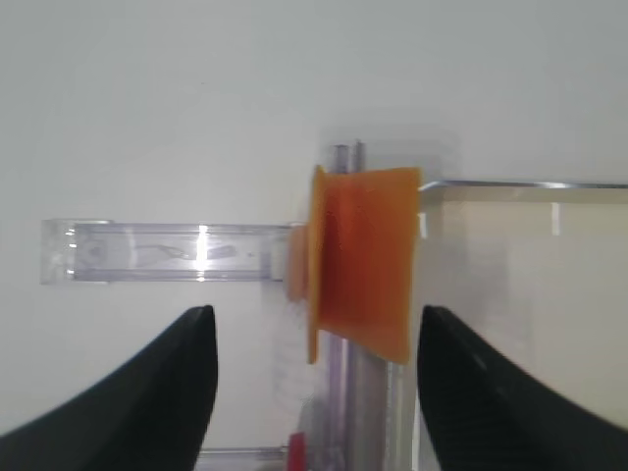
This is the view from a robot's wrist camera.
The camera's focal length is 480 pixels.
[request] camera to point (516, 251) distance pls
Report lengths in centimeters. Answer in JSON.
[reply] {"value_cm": 30.1}
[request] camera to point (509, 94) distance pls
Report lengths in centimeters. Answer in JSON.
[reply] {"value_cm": 29.7}
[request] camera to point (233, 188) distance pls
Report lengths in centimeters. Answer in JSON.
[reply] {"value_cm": 29.5}
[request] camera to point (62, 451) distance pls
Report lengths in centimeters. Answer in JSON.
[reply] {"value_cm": 6.1}
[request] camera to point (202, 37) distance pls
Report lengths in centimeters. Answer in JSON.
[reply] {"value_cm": 29.5}
